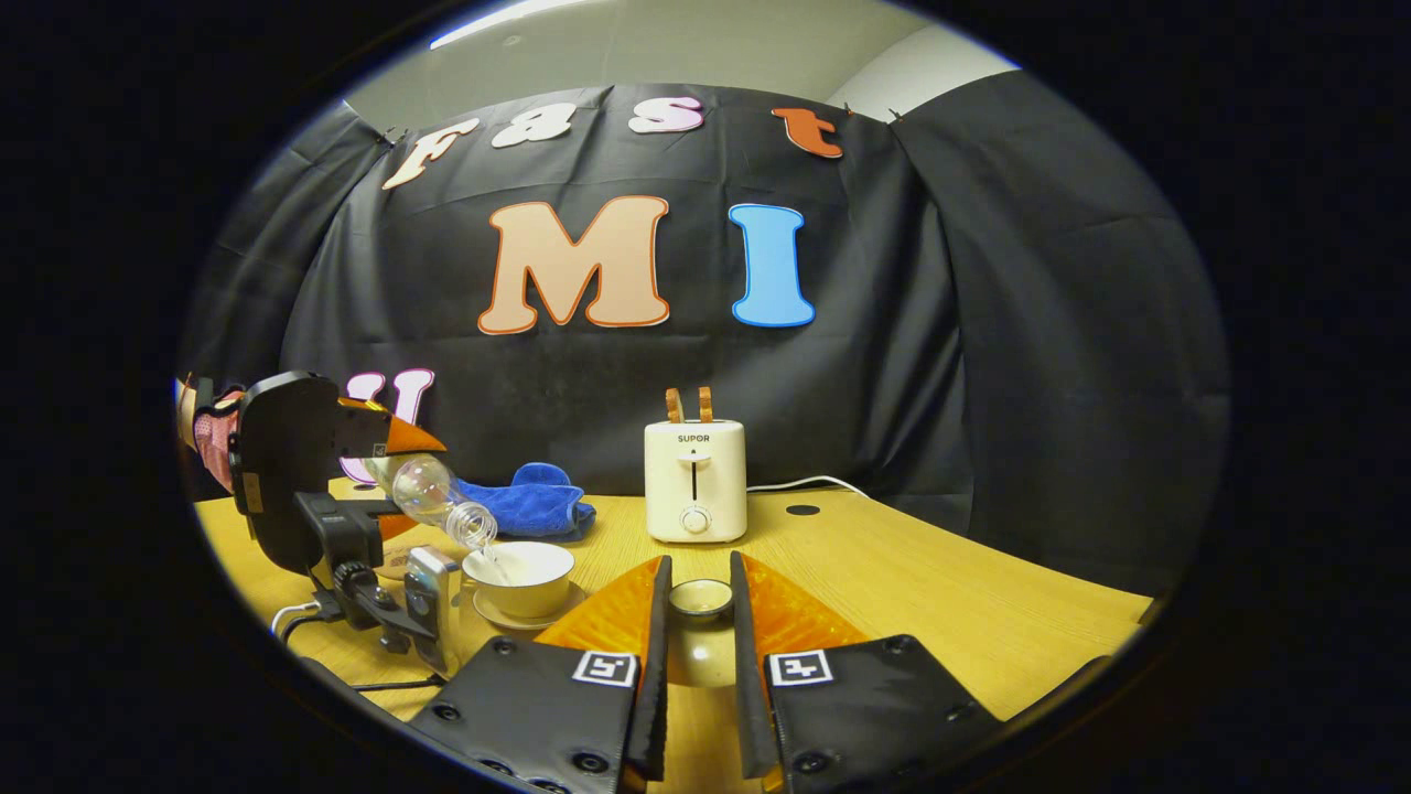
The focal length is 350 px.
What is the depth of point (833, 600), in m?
0.257
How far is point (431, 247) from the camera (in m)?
0.558
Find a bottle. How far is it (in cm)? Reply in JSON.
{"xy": [413, 478], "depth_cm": 21.7}
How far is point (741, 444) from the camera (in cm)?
42.8
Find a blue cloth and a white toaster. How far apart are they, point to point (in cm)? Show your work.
Blue cloth: pixel (536, 508), depth ≈ 41.9 cm
White toaster: pixel (692, 450), depth ≈ 41.3 cm
Offset across the image ≈ 23.4 cm
Depth offset = 41.9 - 41.3 = 0.6 cm
Total distance = √(offset across the image² + depth offset²) = √(23.4² + 0.6²) = 23.4 cm
